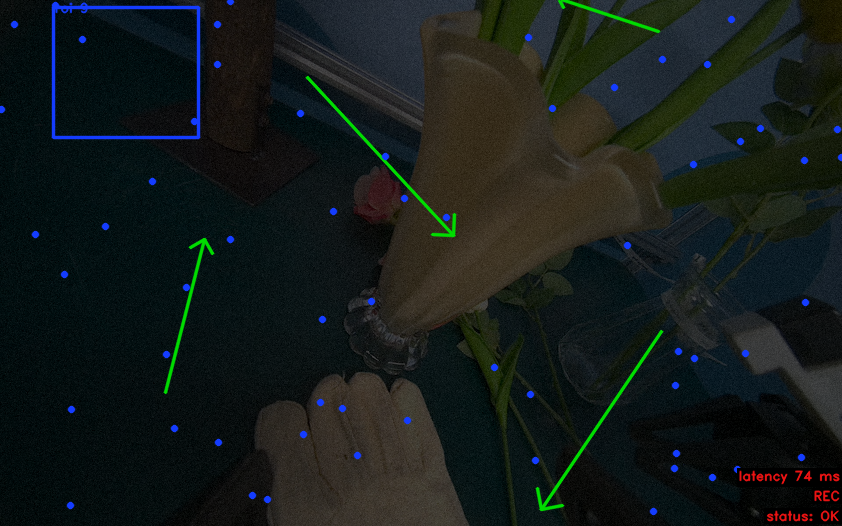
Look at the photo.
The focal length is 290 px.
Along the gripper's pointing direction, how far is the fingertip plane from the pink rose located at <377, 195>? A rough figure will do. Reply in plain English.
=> Roughly 11 inches ahead of the tips.
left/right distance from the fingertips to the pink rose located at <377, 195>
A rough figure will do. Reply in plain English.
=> It's 2 inches to the left.
